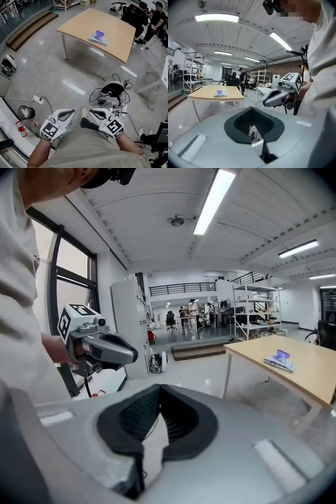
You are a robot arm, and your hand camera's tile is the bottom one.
Measured from the camera, the farther of the point at (161, 370) and the point at (161, 344) is the point at (161, 344).
The point at (109, 382) sits 1.35 metres from the camera.
Seen from the camera, of the point at (178, 359) and the point at (147, 375) the further one is the point at (178, 359).
The point at (109, 305) appears at a camera distance of 1.59 metres.
The point at (84, 275) sits 1.34 metres from the camera.
